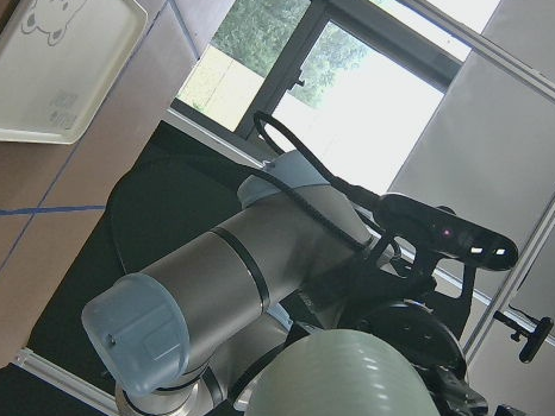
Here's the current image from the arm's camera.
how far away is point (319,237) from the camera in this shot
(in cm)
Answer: approx. 45cm
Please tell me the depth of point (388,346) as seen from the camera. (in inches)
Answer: approx. 7in
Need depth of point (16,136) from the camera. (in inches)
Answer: approx. 26in
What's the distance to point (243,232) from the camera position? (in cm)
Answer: approx. 45cm
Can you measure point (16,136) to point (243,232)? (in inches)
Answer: approx. 14in
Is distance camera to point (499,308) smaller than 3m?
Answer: yes
